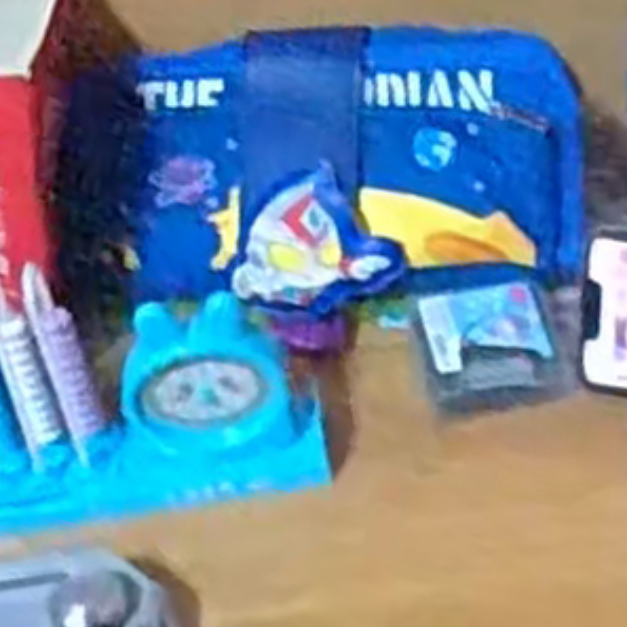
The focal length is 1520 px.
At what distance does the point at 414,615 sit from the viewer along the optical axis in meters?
0.52

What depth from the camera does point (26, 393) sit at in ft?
1.87

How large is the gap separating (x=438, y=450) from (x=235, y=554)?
0.09 metres

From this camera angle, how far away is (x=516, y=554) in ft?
1.74

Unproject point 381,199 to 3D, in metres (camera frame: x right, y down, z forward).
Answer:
(0.028, -0.047, 0.626)

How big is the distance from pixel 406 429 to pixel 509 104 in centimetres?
13.8

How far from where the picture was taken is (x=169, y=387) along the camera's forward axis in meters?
0.57

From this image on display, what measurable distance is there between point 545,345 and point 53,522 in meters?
0.20

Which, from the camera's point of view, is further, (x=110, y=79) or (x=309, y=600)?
(x=110, y=79)

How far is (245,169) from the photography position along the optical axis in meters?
0.64

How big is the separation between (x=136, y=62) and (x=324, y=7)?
9.6cm

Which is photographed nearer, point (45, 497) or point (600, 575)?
point (600, 575)

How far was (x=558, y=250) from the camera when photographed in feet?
1.99

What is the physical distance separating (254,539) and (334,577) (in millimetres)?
36

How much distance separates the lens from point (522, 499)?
0.55m

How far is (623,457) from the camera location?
0.56m

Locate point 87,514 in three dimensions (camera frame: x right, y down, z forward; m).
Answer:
(-0.084, 0.075, 0.576)

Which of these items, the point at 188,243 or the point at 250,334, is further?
the point at 188,243

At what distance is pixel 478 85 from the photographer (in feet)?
2.00

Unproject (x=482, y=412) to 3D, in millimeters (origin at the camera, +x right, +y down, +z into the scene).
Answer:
(65, 38, 579)

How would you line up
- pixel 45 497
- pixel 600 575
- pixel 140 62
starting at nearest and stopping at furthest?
pixel 600 575, pixel 45 497, pixel 140 62

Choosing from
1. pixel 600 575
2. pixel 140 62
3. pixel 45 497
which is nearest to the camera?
pixel 600 575

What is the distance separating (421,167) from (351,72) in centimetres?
4.9
